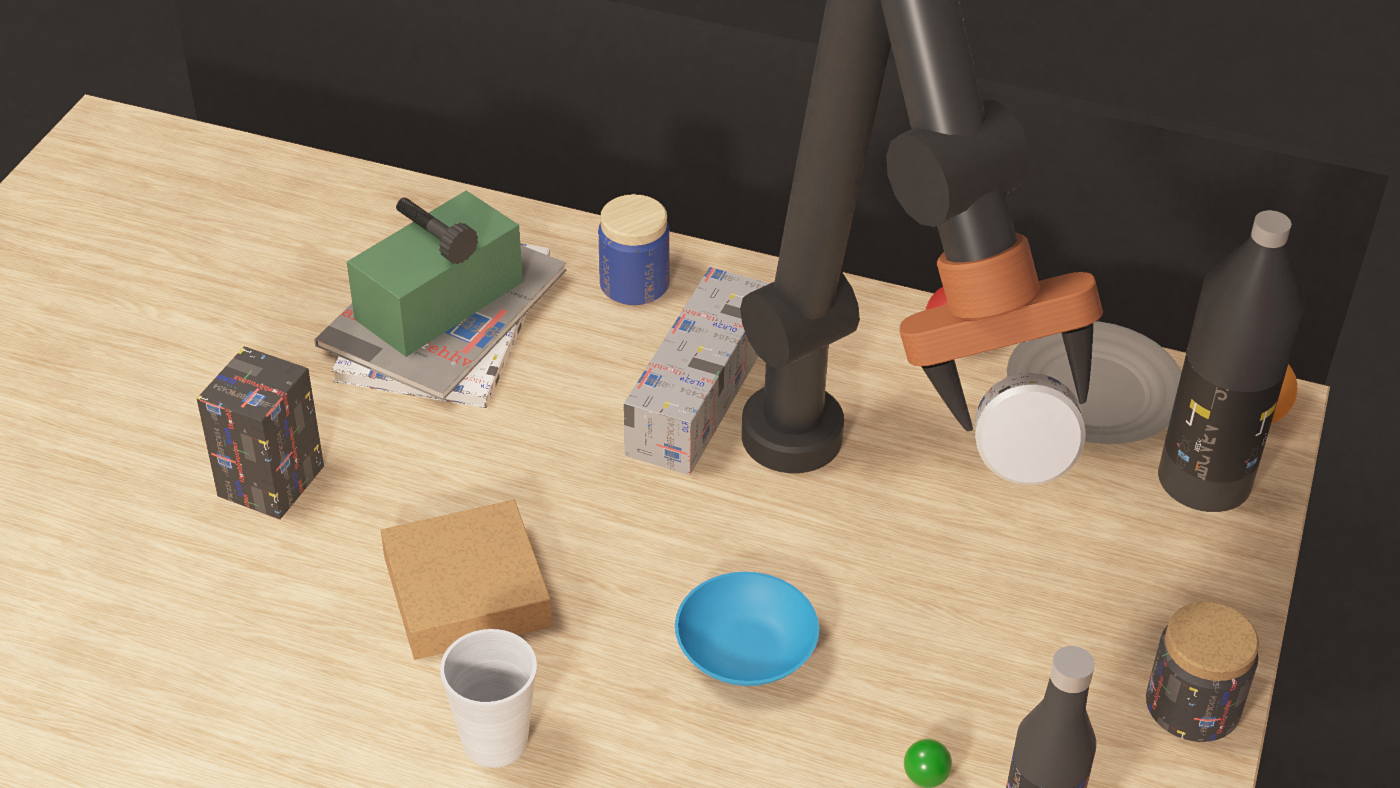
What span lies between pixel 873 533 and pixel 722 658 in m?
0.20

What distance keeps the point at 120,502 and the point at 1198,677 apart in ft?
3.20

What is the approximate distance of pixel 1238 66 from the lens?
386.7 centimetres

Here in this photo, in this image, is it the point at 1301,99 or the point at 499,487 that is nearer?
the point at 499,487

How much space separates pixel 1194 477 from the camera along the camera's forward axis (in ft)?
6.25

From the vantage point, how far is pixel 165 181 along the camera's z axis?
225.7cm

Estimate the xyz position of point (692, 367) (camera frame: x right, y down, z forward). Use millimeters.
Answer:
(-7, -25, 1954)

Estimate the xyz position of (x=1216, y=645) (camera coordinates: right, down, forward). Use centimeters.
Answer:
(42.0, 20.4, 168.9)

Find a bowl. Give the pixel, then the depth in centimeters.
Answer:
[746, 628], 181.4 centimeters

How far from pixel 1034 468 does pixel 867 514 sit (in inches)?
12.21

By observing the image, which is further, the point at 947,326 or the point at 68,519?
the point at 68,519

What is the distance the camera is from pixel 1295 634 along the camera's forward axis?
113.75 inches

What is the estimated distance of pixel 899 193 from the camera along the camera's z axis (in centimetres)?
157.8

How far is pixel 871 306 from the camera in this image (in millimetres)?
2126

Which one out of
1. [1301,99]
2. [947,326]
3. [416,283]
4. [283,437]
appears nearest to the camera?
[947,326]

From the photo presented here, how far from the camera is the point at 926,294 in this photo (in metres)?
2.14

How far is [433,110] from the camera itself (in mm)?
2506

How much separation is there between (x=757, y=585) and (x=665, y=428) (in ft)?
0.61
